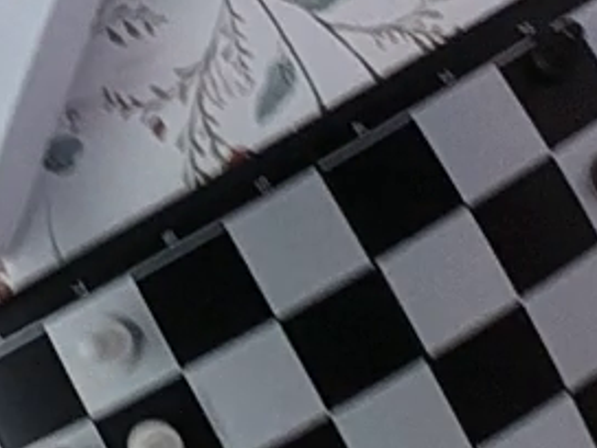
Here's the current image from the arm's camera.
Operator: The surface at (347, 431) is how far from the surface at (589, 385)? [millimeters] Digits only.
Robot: 74
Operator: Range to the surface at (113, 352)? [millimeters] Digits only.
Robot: 212
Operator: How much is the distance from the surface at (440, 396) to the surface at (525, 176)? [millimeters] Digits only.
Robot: 69
